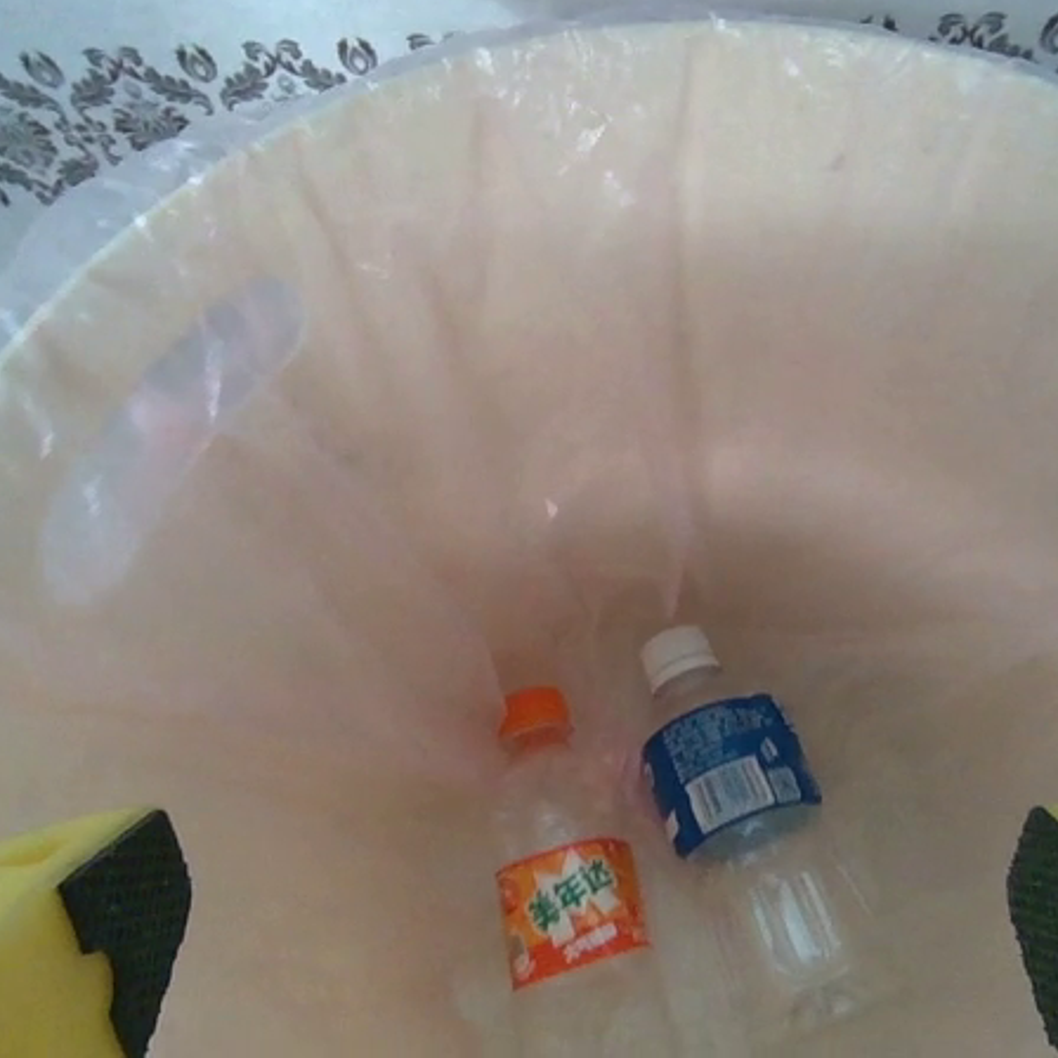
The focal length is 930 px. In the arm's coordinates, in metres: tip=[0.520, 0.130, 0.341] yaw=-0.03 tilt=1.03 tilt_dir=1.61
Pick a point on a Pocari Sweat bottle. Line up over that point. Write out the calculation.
Pocari Sweat bottle: pixel (728, 775)
Where the gripper would land: (677, 1024)
Offset right in the picture ≈ 0.023 m
Offset up in the picture ≈ 0.078 m
Picture right, in the arm's axes = (cos(yaw), sin(yaw)) = (cos(-0.03), sin(-0.03)) = (1.000, -0.030)
Picture up, in the arm's axes = (-sin(yaw), cos(yaw)) = (0.030, 1.000)
Move = offset right × picture right + offset up × picture up = 0.023 × (1.000, -0.030) + 0.078 × (0.030, 1.000) = (0.025, 0.077) m
Target = tip + move = (0.520, 0.130) + (0.025, 0.077) = (0.545, 0.207) m
Length of the move = √(0.025² + 0.077²) = 0.081 m
Lined up before the move (within 0.02 m)? 0.081 ≥ 0.02, so no
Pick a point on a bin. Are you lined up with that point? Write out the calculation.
Bin: pixel (856, 348)
Where the gripper would land: (677, 1024)
Offset right in the picture ≈ 0.058 m
Offset up in the picture ≈ 0.143 m
Picture right, in the arm's axes = (cos(yaw), sin(yaw)) = (cos(-0.03), sin(-0.03)) = (1.000, -0.030)
Picture up, in the arm's axes = (-sin(yaw), cos(yaw)) = (0.030, 1.000)
Move = offset right × picture right + offset up × picture up = 0.058 × (1.000, -0.030) + 0.143 × (0.030, 1.000) = (0.062, 0.141) m
Target = tip + move = (0.520, 0.130) + (0.062, 0.141) = (0.582, 0.271) m
Length of the move = √(0.062² + 0.141²) = 0.154 m
Lined up (within 0.02 m)? 0.154 ≥ 0.02, so no
